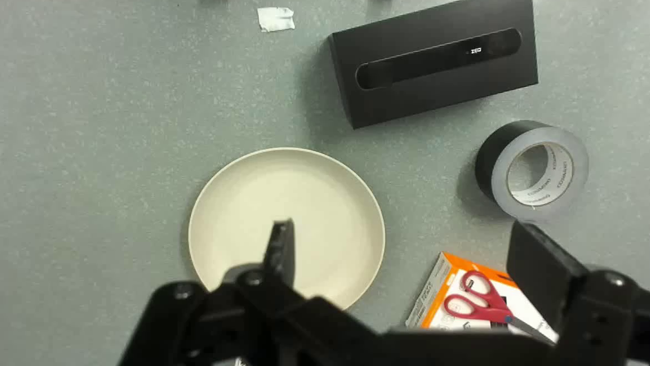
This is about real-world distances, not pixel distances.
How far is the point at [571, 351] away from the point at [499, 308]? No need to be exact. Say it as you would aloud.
Five hundred fifty-three millimetres.

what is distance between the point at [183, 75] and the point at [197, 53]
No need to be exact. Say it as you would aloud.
Thirty-two millimetres.

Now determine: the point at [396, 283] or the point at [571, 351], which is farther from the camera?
The point at [396, 283].

